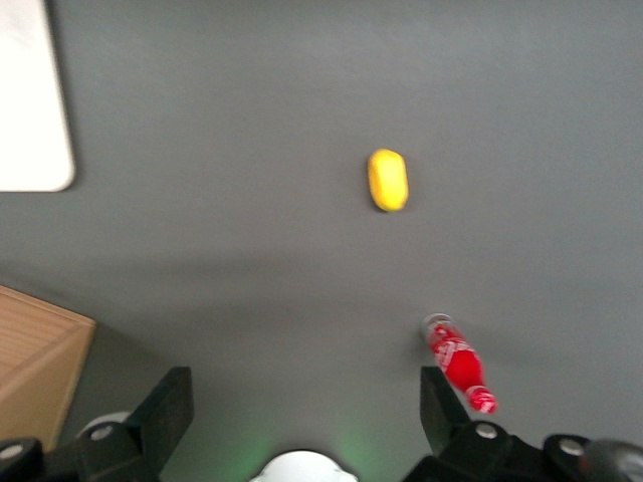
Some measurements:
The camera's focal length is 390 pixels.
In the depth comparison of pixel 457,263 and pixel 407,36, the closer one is pixel 407,36.
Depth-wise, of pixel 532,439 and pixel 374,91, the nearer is pixel 374,91.
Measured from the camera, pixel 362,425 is 65 cm away.
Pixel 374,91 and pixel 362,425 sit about 53 cm from each other.
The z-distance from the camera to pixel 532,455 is 9 cm.
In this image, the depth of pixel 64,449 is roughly 10 cm.
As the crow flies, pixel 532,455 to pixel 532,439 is 72 cm.
